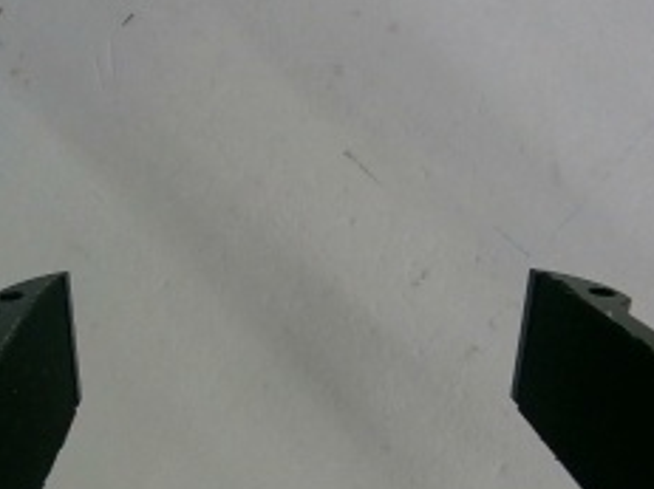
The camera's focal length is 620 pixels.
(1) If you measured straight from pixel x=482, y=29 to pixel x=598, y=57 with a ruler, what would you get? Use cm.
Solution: 3.6 cm
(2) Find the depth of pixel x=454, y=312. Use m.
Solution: 0.200 m
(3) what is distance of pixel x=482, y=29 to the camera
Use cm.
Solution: 20.6 cm
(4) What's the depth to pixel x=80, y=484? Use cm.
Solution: 18.8 cm
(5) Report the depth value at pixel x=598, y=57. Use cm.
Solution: 20.8 cm
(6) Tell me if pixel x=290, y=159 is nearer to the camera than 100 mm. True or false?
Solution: false
